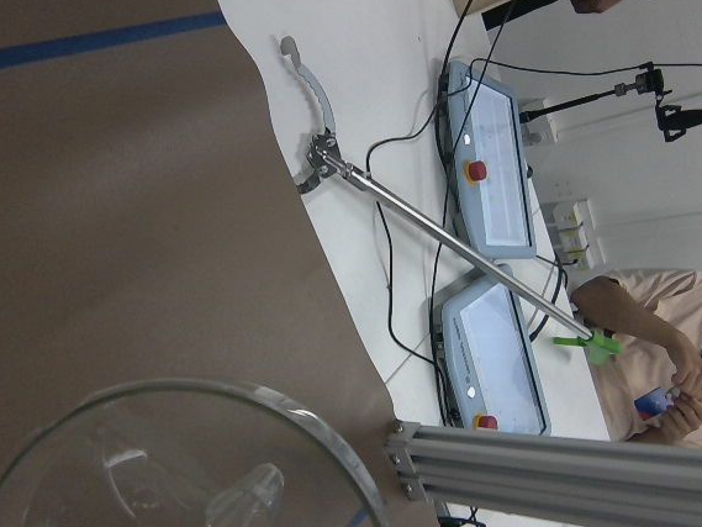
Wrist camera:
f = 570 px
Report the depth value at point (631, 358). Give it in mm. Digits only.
1256
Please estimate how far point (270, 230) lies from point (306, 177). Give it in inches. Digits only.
6.9
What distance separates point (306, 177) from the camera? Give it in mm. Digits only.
588
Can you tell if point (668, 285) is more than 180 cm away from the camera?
No.
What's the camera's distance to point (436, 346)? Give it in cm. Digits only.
70.9
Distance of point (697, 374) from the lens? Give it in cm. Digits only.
113.9
